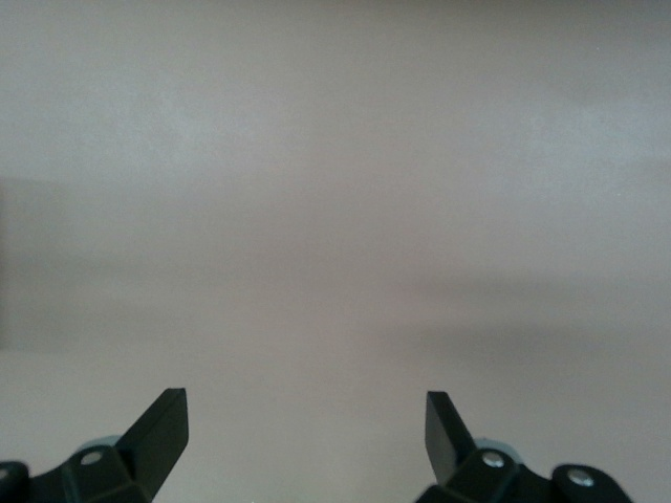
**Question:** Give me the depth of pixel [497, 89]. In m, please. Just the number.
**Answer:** 0.532

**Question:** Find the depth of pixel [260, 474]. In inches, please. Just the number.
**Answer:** 24.5

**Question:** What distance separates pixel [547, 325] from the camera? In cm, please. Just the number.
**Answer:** 58.3

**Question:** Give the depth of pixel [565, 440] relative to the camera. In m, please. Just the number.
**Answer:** 0.611

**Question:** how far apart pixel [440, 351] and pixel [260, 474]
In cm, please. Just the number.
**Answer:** 33.7

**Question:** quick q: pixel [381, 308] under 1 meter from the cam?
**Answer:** Yes

